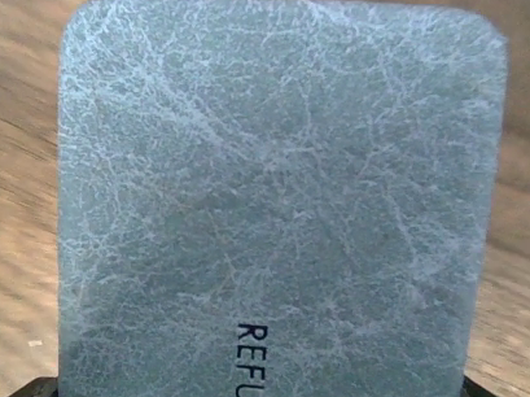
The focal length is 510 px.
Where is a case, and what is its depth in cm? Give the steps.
Position in the image: (275, 261)
Opposite edges: (58, 263), (481, 266)
Span in pixels = √((481 − 58)² + (266 − 263)²) = 423 px
Actual span ≈ 6.4 cm
Depth = focal length × actual span / span in pixels = 510 × 6.4 / 423 = 7.7 cm
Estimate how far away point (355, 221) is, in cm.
7.2
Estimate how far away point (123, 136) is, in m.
0.074
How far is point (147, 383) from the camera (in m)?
0.080
